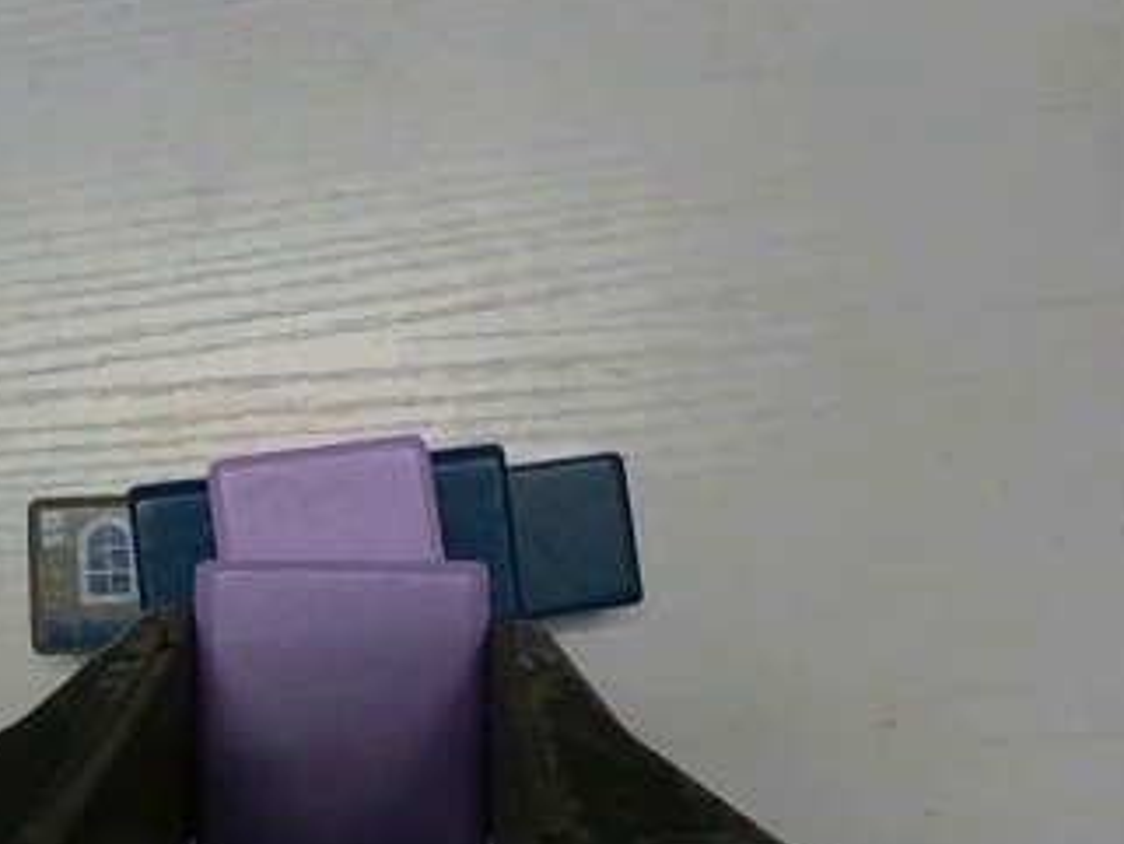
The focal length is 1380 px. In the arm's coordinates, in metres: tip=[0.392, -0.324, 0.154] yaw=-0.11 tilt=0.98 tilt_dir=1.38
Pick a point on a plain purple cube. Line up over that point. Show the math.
Plain purple cube: at (337, 670)
Going straight down, the gripper lands at: (344, 647)
Gap right in the picture ≈ -0.002 m
Gap up in the picture ≈ -0.002 m
Picture right, in the arm's axes = (cos(yaw), sin(yaw)) = (cos(-0.11), sin(-0.11)) = (0.994, -0.110)
Picture up, in the arm's axes = (-sin(yaw), cos(yaw)) = (0.110, 0.994)
Move = gap right × picture right + gap up × picture up = -0.002 × (0.994, -0.110) + (-0.002) × (0.110, 0.994) = (-0.002, -0.002) m
Target = tip + move = (0.392, -0.324) + (-0.002, -0.002) = (0.390, -0.326) m
Distance to move = √((-0.002)² + (-0.002)²) = 0.003 m
Lined up to begin with (within 0.02 m)? 0.003 < 0.02, so yes
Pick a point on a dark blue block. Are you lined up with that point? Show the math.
Dark blue block: at (572, 506)
Going straight down, the gripper lands at: (344, 647)
Gap right in the picture ≈ 0.051 m
Gap up in the picture ≈ 0.024 m
Picture right, in the arm's axes = (cos(yaw), sin(yaw)) = (cos(-0.11), sin(-0.11)) = (0.994, -0.110)
Picture up, in the arm's axes = (-sin(yaw), cos(yaw)) = (0.110, 0.994)
Move = gap right × picture right + gap up × picture up = 0.051 × (0.994, -0.110) + 0.024 × (0.110, 0.994) = (0.053, 0.018) m
Target = tip + move = (0.392, -0.324) + (0.053, 0.018) = (0.445, -0.306) m
Distance to move = √(0.053² + 0.018²) = 0.056 m
Lined up (within 0.02 m)? 0.056 ≥ 0.02, so no
